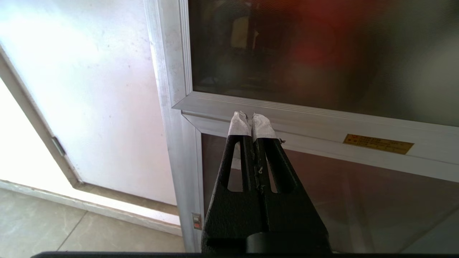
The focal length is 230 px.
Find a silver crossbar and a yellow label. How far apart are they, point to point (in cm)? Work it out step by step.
Silver crossbar: at (322, 122), depth: about 31.9 cm
Yellow label: at (378, 143), depth: about 31.8 cm
Difference across the image: about 8.4 cm
Depth difference = 31.9 - 31.8 = 0.1 cm
Straight-line distance = sqrt(difference across the image^2 + depth difference^2) = sqrt(8.4^2 + 0.1^2) = 8.4 cm
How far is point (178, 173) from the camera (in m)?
0.476
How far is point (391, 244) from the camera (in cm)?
46.4
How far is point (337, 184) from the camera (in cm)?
39.1
